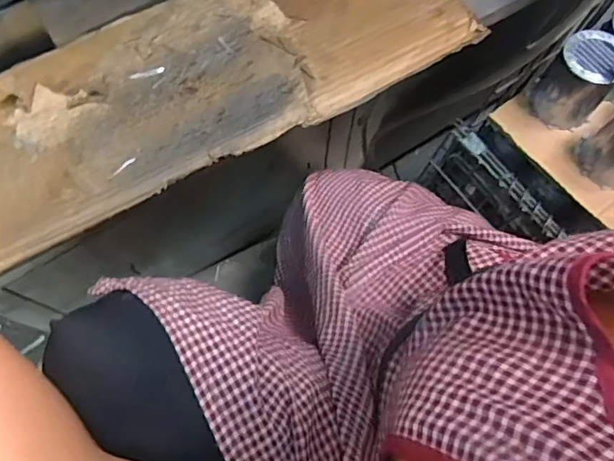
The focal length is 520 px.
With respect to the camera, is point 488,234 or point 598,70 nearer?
point 488,234

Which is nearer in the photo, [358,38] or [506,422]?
[506,422]

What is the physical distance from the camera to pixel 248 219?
108.3 centimetres

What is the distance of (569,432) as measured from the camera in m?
0.21

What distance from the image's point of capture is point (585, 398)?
9.21 inches

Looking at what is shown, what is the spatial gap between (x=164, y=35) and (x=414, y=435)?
45.1cm

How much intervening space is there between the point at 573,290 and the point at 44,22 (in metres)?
0.53

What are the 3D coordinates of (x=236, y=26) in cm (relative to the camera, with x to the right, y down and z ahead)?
(-7.3, -21.2, 53.6)

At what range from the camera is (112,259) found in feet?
3.01

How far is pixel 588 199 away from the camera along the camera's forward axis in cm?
74.9

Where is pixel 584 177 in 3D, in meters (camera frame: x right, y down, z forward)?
(0.395, -0.075, 0.755)

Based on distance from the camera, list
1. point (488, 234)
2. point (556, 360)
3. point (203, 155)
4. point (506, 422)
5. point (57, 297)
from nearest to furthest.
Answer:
1. point (506, 422)
2. point (556, 360)
3. point (203, 155)
4. point (488, 234)
5. point (57, 297)

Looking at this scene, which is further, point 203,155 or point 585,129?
point 585,129

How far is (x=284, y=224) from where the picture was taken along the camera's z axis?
76.1cm

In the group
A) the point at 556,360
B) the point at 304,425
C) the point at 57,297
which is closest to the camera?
the point at 556,360

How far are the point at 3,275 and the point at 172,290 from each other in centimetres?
15.7

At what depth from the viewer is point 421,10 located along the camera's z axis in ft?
1.78

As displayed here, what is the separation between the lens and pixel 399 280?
54.4 centimetres

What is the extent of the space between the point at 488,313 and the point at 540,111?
56.1 cm

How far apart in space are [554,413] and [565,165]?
619mm

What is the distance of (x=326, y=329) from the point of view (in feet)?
1.70

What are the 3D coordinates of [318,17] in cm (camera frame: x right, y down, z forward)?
(1.1, -22.0, 53.5)

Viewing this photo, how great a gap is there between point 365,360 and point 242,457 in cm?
15.8
